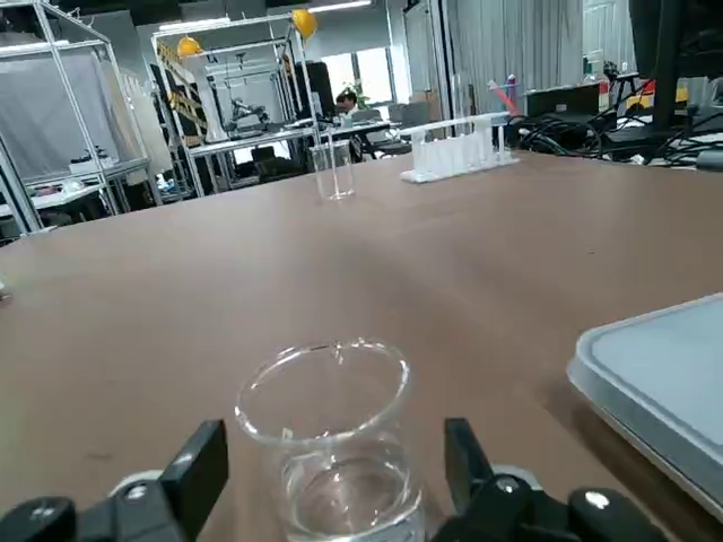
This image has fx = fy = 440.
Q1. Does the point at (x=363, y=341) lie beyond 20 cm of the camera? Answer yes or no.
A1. Yes

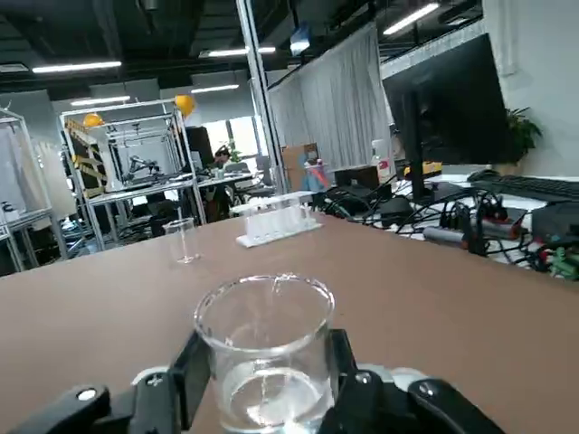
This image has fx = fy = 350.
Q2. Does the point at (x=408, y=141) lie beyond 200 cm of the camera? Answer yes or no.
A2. No

